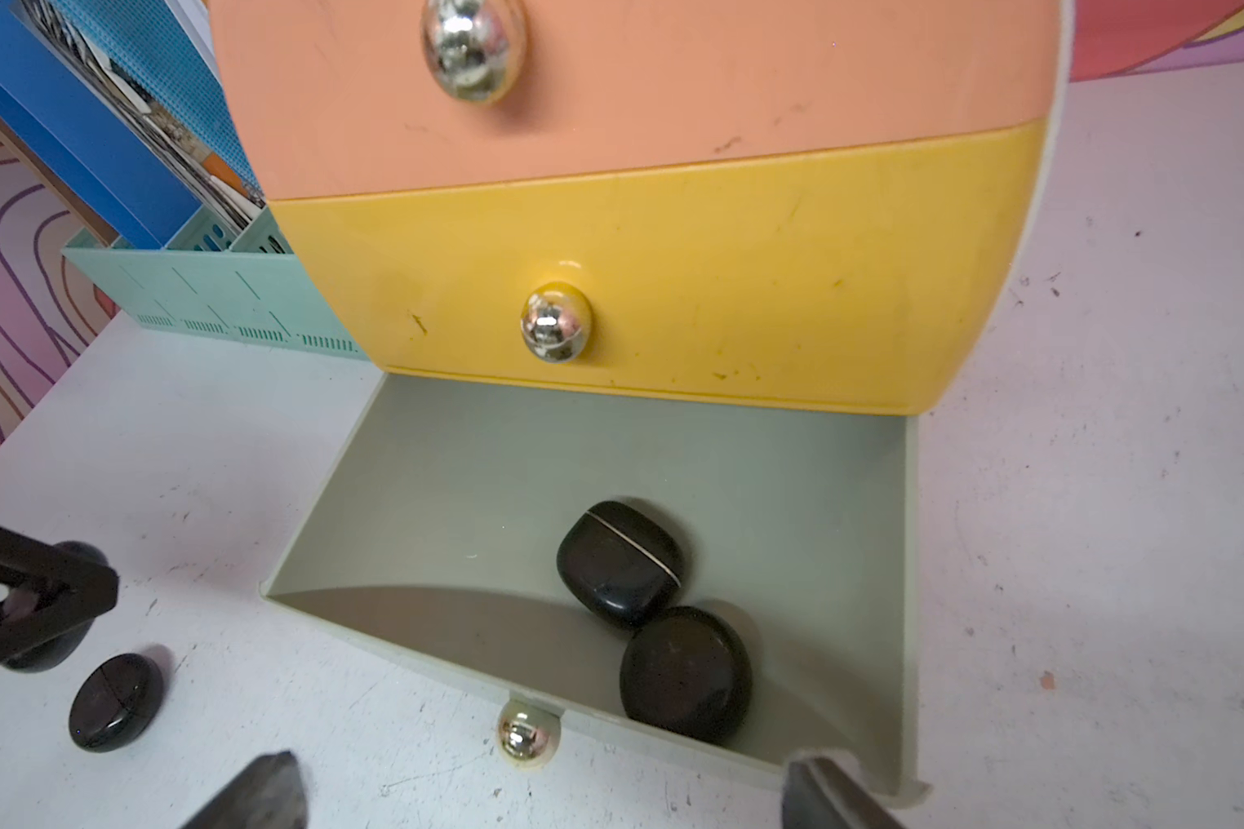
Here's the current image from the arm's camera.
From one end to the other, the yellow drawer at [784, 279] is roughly 22 cm.
